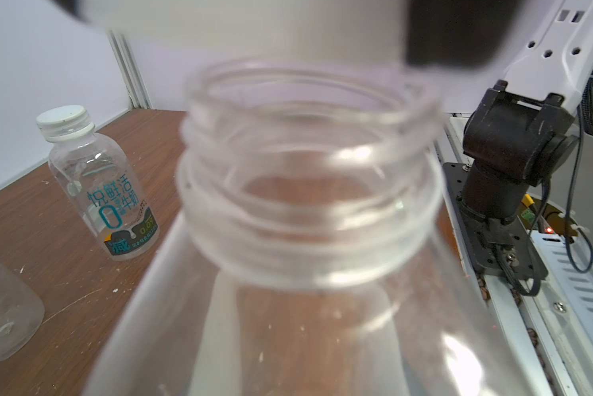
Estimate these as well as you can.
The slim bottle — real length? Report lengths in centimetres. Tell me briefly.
Around 16.6 centimeters long.
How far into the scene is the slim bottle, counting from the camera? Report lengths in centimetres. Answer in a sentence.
It's roughly 26.6 centimeters from the lens.
